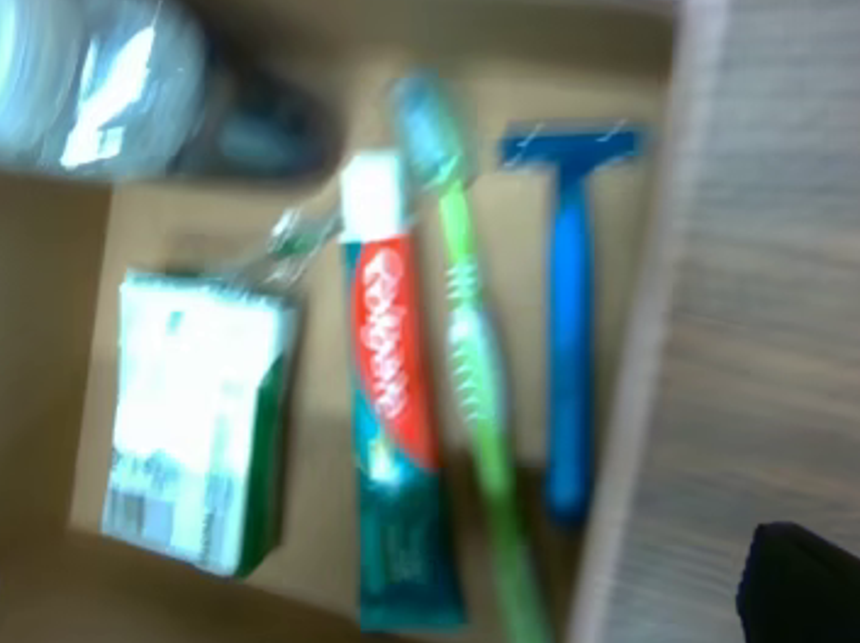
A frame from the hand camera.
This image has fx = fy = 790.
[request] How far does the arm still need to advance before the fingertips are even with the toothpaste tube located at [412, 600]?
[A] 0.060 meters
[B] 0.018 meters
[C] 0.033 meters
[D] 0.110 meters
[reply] D
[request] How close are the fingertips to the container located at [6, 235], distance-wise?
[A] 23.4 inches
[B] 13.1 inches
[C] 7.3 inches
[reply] C
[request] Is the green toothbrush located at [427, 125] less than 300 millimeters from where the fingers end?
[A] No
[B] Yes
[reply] B
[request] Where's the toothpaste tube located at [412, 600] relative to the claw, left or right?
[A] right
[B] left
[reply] A
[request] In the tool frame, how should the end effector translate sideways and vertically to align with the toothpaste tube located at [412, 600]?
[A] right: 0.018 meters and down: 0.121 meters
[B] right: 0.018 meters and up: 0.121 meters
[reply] A
